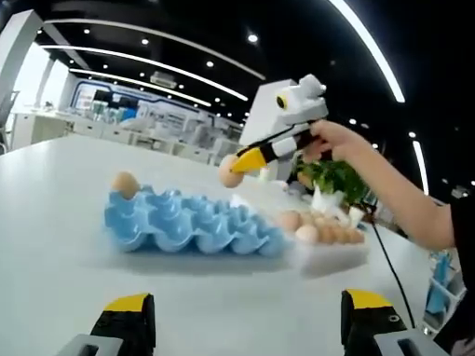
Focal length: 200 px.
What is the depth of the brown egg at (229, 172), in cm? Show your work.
Physical size ≈ 4.7 cm
Edge pixels: (224, 157), (235, 187)
Size in the image = √((235 − 224)² + (187 − 157)²) = 32 px
Distance from the camera = focal length × physical size / size in the image = 200 × 4.7 / 32 = 29.4 cm
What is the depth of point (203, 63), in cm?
373.5
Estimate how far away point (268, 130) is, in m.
3.454
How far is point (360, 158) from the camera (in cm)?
28.3
